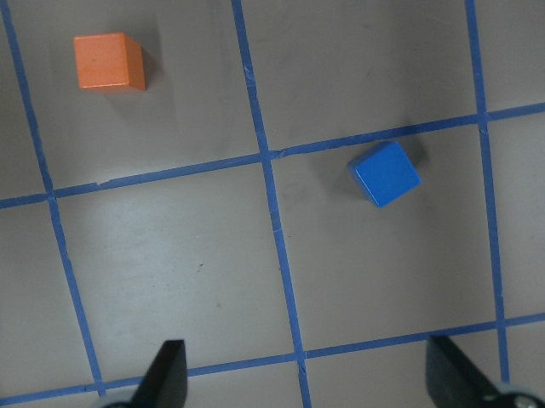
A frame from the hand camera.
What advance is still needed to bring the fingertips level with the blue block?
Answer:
23.5 centimeters
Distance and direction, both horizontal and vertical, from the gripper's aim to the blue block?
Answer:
9.6 centimeters right; 6.2 centimeters up
